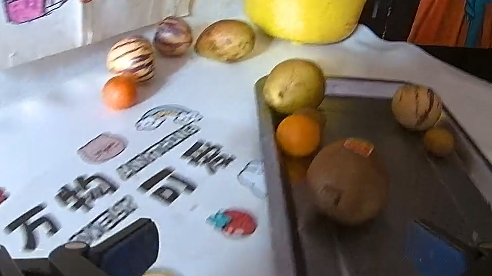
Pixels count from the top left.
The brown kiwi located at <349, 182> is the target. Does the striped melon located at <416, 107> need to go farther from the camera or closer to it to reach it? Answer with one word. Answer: Closer.
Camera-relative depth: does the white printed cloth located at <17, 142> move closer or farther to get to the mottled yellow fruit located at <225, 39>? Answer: Farther.
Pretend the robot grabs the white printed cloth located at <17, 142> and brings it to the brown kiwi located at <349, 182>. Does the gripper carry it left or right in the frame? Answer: Right.
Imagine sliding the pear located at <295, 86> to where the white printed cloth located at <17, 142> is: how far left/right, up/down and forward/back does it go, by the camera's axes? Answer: 0.232 m to the left, 0.049 m down, 0.073 m back.
